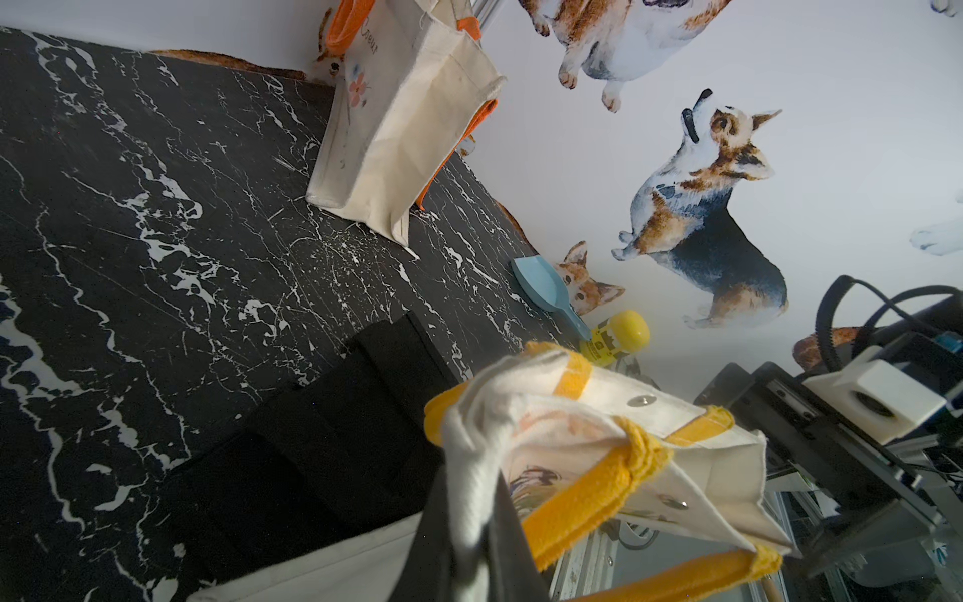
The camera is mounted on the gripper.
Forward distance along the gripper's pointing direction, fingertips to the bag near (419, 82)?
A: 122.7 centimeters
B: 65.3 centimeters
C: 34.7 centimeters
C

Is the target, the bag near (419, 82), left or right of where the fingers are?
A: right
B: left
B

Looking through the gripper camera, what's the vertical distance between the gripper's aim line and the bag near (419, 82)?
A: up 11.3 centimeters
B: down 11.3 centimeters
A

